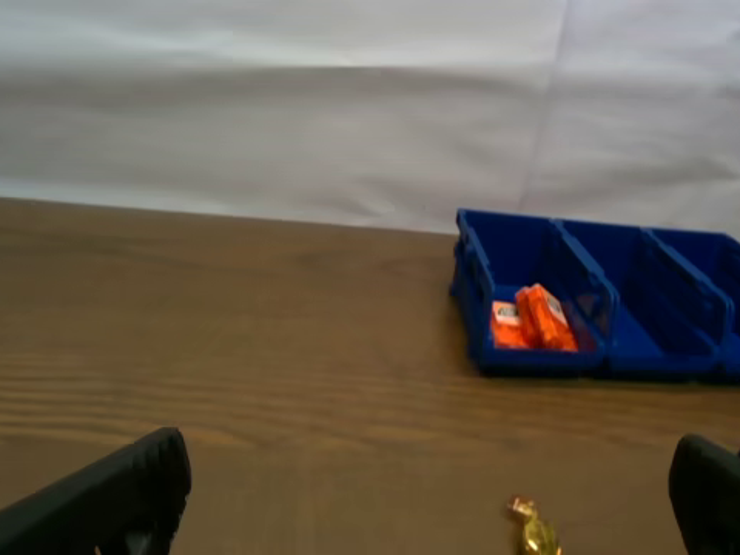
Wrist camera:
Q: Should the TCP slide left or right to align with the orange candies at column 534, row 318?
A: The answer is right.
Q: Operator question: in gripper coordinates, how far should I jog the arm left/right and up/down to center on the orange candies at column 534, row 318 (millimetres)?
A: It's 76 mm to the right and 139 mm down.
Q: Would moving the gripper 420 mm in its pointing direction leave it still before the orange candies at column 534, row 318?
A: No.
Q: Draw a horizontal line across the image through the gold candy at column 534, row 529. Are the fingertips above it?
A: Yes.
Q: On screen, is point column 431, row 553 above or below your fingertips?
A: In the picture, point column 431, row 553 is below the fingertips.
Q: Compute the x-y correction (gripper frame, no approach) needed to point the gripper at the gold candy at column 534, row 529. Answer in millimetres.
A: The sideways and vertical offset from the gripper's axis to the gold candy at column 534, row 529 is 56 mm to the right and 171 mm down.
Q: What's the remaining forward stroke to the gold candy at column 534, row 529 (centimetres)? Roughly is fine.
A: 12 cm forward.
